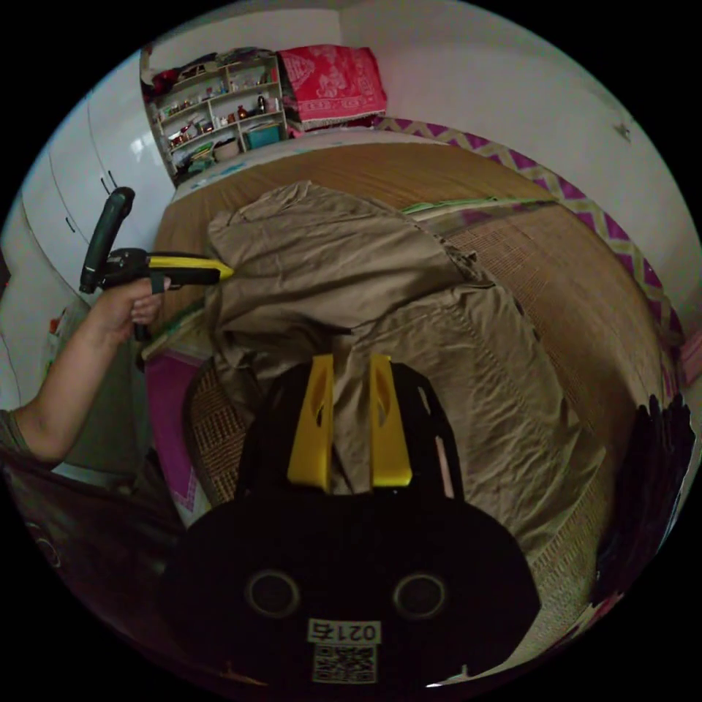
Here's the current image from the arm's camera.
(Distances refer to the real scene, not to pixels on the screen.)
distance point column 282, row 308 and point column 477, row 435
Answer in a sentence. The direct distance between point column 282, row 308 and point column 477, row 435 works out to 9.7 inches.
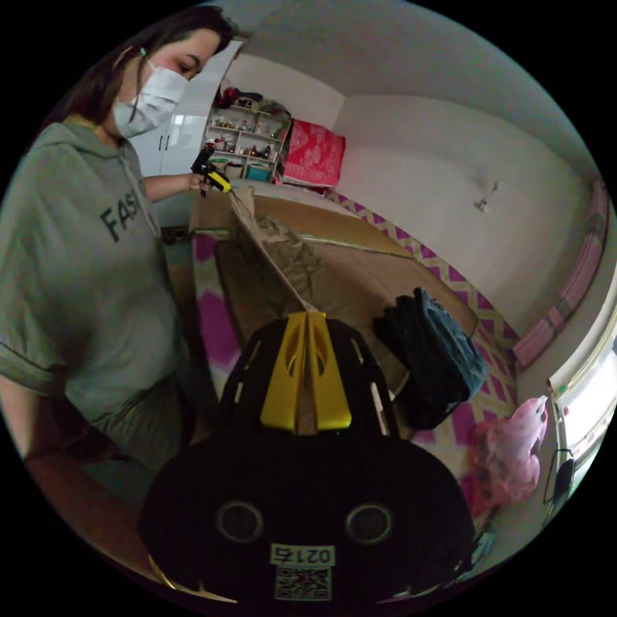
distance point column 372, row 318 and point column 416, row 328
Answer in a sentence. The direct distance between point column 372, row 318 and point column 416, row 328 works out to 7.5 inches.
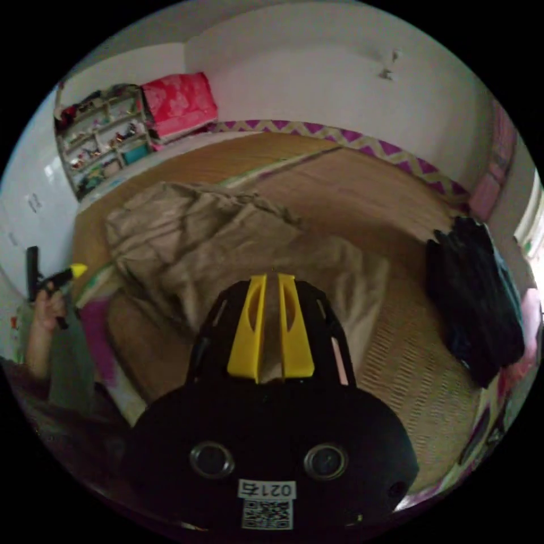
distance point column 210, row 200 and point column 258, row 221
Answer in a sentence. The direct distance between point column 210, row 200 and point column 258, row 221 works out to 5.7 inches.
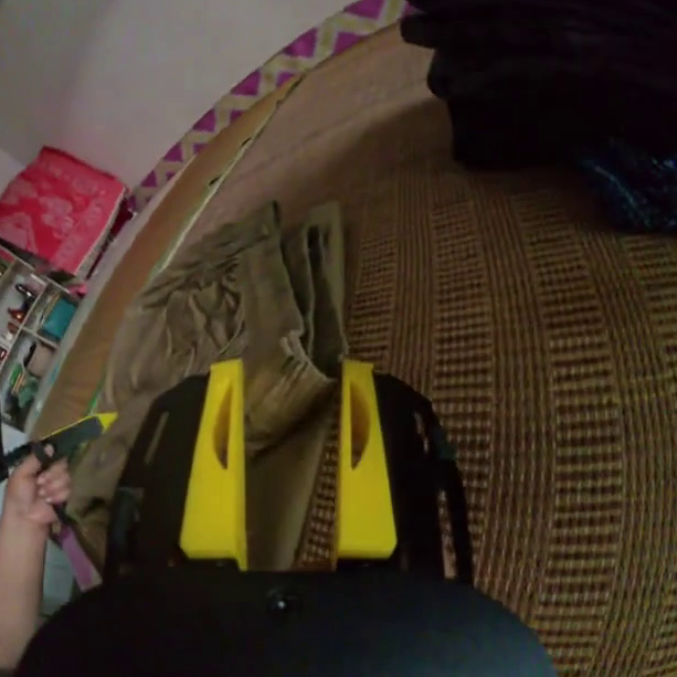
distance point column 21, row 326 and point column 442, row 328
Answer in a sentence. The direct distance between point column 21, row 326 and point column 442, row 328 works out to 114.2 inches.
